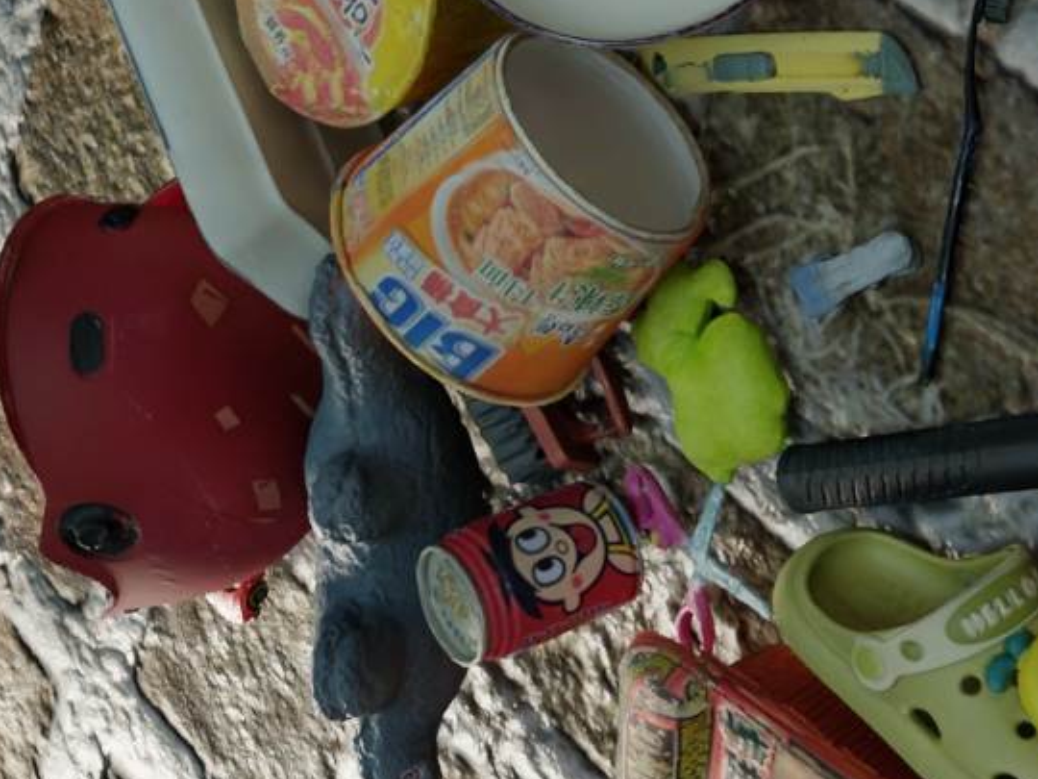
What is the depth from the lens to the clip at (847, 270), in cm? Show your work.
Opposite edges: (796, 299), (912, 241)
Physical size across the view ≈ 5.6 cm
Size in pixels = √((912 - 796)² + (299 - 241)²) = 130 px
Focal length ≈ 1760 px
Distance from the camera = focal length × physical size / size in pixels = 1760 × 5.6 / 130 = 75.8 cm
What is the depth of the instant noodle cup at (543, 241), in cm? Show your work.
Opposite edges: (644, 74), (395, 347)
Physical size across the view ≈ 16.7 cm
Size in pixels = √((644 - 395)² + (347 - 74)²) = 369 px
Distance from the camera = focal length × physical size / size in pixels = 1760 × 16.7 / 369 = 79.7 cm
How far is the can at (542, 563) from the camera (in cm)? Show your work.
Opposite edges: (425, 617), (636, 530)
Physical size across the view ≈ 11.1 cm
Size in pixels = √((636 - 425)² + (617 - 530)²) = 228 px
Distance from the camera = focal length × physical size / size in pixels = 1760 × 11.1 / 228 = 85.7 cm
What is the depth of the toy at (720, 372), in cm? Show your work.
Opposite edges: (671, 273), (762, 462)
Physical size across the view ≈ 9.6 cm
Size in pixels = √((762 - 671)² + (462 - 273)²) = 210 px
Distance from the camera = focal length × physical size / size in pixels = 1760 × 9.6 / 210 = 80.5 cm
